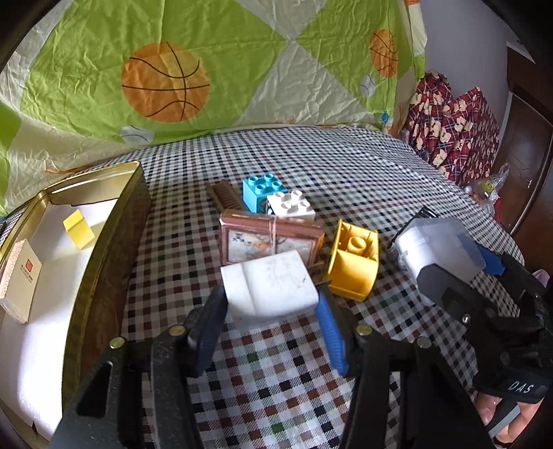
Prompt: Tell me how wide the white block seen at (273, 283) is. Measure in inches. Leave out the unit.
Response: 1.8

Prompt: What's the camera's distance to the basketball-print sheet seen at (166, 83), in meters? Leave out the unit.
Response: 0.252

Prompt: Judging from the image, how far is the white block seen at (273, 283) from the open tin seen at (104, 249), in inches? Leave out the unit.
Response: 4.6

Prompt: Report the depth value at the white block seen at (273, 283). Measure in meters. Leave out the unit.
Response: 0.111

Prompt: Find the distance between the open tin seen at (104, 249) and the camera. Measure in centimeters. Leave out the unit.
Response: 11.3

